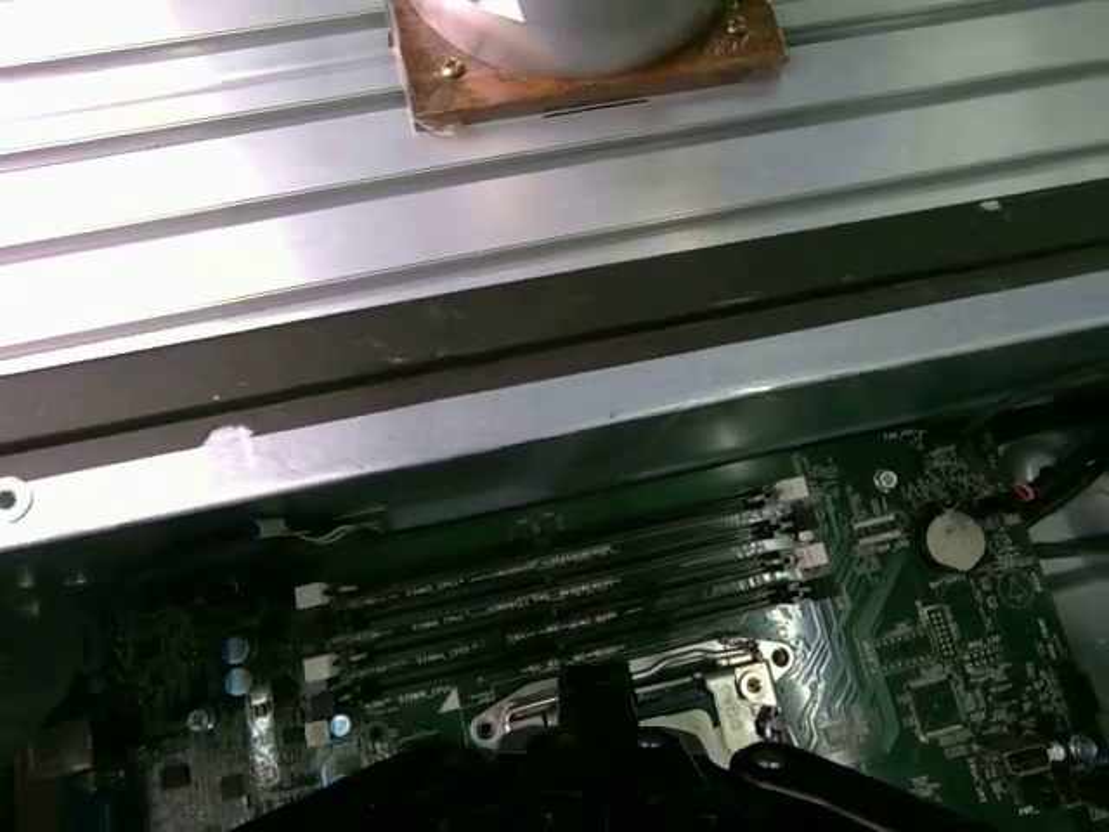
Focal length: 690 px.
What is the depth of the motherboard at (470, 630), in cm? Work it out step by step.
Physical size: about 30.6 cm
Edge pixels: (106, 631), (1061, 629)
Size in the image = sqrt((1061 - 106)^2 + (631 - 629)^2) = 955 px
Depth = focal length * physical size / size in the image = 690 * 30.6 / 955 = 22.1 cm
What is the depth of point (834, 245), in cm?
8.2
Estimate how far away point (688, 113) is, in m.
0.287
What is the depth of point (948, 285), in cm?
8.3
